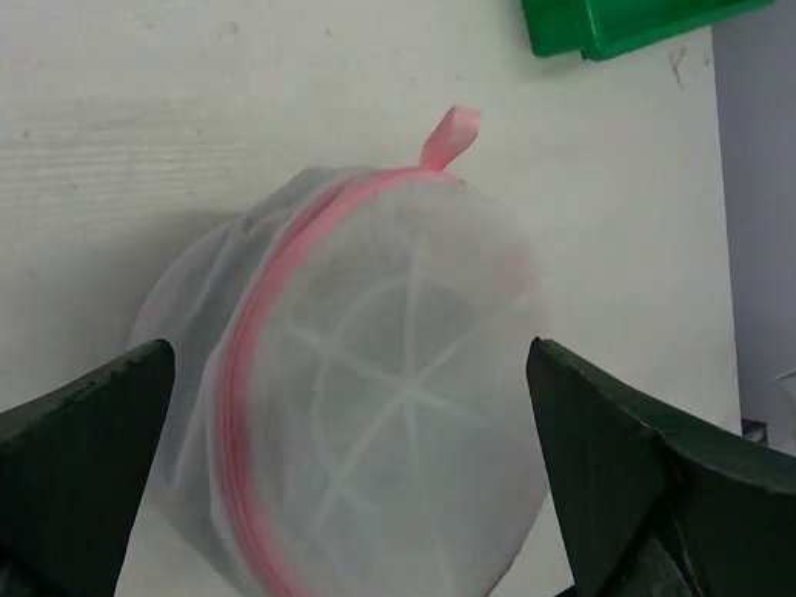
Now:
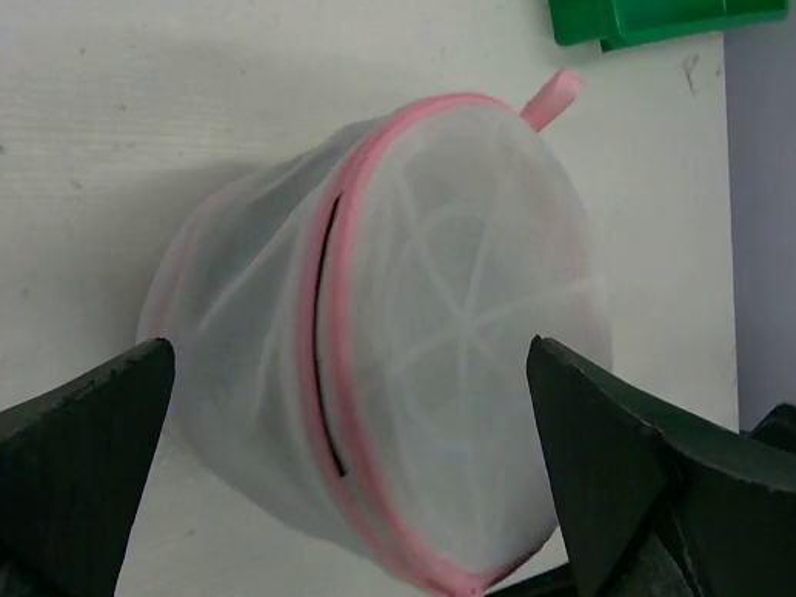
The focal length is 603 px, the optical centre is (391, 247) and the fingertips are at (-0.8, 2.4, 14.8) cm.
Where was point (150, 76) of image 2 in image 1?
[100, 150]
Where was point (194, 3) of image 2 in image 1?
[143, 67]
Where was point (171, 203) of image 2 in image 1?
[132, 277]
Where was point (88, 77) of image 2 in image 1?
[35, 160]
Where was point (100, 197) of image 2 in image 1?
[56, 280]
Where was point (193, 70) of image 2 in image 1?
[146, 137]
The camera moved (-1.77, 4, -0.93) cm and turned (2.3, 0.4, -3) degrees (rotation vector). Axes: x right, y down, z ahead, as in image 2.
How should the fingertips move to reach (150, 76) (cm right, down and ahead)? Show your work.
In image 1: (100, 150)
Lens distortion: small
With the camera's turn undone = (100, 150) rotated by (-2.3, -0.4, 3) degrees = (101, 159)
Disparity in y = 159 - 76 = 83 px
Pixels from centre = 159 - 247 = -88 px
Depth = (focal length * move down - pixels from centre * move ahead) / disparity = (603 * 4 - (-88) * (-0.93)) / 83 = (2412 - 81.84) / 83 = 2330.16 / 83 = 28.1 cm
Right of the camera ~ -11.4 cm
Down from the camera ~ -8.1 cm
Offset = (right, down, depth) - fingertips = (-11.4, -8.1, 28.1) - (-0.8, 2.4, 14.8) = (-10.6, -10.5, 13.3) cm
Is that point where the fingertips would close? no
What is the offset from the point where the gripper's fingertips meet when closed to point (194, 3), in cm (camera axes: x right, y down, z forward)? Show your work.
In image 1: (143, 67)
Lens distortion: small
With the camera's turn undone = (143, 67) rotated by (-2.3, -0.4, 3) degrees = (150, 80)
Disparity in y = 80 - 3 = 77 px
Pixels from centre = 80 - 247 = -167 px
Depth = (focal length * move down - pixels from centre * move ahead) / disparity = (603 * 4 - (-167) * (-0.93)) / 77 = (2412 - 155.31) / 77 = 2256.69 / 77 = 29.3 cm
Right of the camera = (x - centre x) * depth / focal length = (194 - 391) * 29.3 / 603 = -9.6 cm
Down from the camera = (y - centre y) * depth / focal length = (3 - 247) * 29.3 / 603 = -11.9 cm
Offset = (right, down, depth) - fingertips = (-9.6, -11.9, 29.3) - (-0.8, 2.4, 14.8) = (-8.8, -14.3, 14.5) cm
Is that point where the fingertips would close? no
